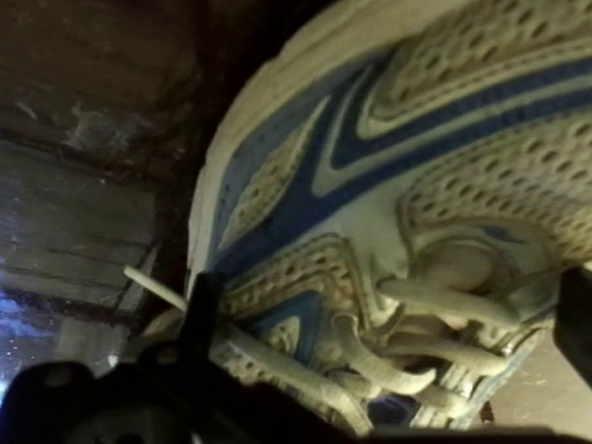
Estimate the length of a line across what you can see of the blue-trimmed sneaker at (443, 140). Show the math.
True span ~ 8.9 cm
Edge pixels: (312, 20), (578, 264)
Span in the image = sqrt((578 - 312)**2 + (264 - 20)**2) = 361 px
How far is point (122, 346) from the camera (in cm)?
27.4
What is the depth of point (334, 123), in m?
0.136
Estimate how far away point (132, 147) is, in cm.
18.3
